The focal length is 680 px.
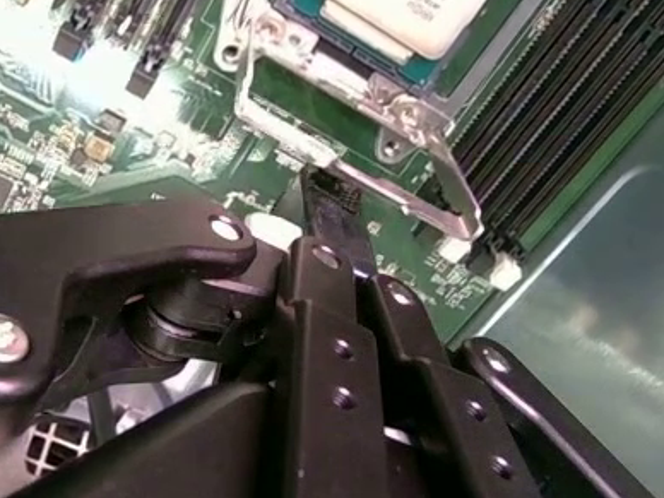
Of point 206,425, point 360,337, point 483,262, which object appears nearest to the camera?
point 206,425

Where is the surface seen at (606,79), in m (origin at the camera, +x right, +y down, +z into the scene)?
(0.079, -0.049, 0.205)

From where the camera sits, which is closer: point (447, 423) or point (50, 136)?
point (447, 423)

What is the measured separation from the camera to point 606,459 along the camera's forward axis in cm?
11.0

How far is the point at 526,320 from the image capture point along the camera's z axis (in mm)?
227

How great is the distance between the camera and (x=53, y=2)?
0.164 metres

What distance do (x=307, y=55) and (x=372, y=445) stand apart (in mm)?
133

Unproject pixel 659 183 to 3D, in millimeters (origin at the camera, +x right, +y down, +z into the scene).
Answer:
(94, -19, 204)

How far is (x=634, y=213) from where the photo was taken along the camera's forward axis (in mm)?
208

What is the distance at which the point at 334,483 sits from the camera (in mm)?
70

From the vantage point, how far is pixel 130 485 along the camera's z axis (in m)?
0.065

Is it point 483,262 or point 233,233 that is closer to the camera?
point 233,233

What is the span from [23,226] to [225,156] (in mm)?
122

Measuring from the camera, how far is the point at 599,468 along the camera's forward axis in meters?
0.107

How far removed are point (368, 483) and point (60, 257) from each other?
0.155ft

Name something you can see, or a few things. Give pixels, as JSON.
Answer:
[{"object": "thin wire lever", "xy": [452, 183]}]

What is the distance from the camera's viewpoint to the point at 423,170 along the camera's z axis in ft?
0.706

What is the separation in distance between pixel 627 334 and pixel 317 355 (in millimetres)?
128
